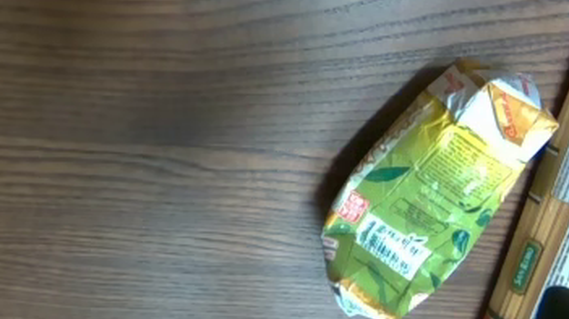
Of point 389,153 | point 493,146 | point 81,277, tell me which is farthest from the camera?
point 81,277

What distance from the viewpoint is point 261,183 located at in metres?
0.296

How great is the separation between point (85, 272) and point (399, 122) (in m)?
0.201

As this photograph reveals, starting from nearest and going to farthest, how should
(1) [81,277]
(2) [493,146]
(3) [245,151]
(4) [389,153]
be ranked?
(2) [493,146] → (4) [389,153] → (3) [245,151] → (1) [81,277]

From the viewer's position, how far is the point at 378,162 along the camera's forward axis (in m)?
0.261

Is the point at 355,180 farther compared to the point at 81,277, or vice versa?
the point at 81,277

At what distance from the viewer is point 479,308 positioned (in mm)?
338

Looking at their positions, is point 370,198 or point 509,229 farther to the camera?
point 509,229

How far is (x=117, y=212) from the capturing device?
0.973 ft

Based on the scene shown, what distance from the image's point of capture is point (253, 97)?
0.277 m

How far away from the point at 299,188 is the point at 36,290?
170 mm

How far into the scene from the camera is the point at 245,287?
0.321 metres

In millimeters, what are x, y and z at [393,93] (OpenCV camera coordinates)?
(57, -35, 282)

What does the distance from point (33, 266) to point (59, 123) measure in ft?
0.305

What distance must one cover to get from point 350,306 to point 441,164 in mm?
87

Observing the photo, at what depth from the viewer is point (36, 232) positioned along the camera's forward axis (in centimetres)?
29.7

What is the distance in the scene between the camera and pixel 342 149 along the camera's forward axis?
0.957ft

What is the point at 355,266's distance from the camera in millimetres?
271

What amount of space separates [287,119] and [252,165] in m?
0.033

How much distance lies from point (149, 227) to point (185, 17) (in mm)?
122

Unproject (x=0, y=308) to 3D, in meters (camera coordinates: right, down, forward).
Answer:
(-0.174, 0.091, 0.315)

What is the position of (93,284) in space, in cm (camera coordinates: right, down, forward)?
(-11.5, 7.5, 31.3)

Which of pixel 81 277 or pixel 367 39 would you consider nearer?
pixel 367 39
